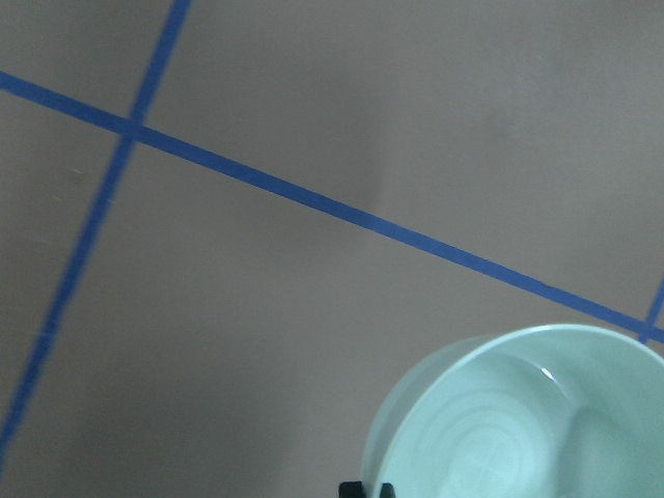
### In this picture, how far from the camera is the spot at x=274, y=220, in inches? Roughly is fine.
12 inches

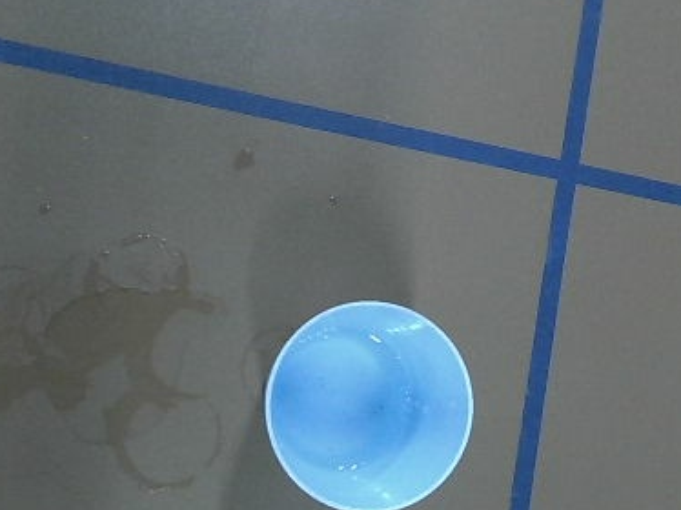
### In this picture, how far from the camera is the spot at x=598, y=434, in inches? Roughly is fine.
16 inches

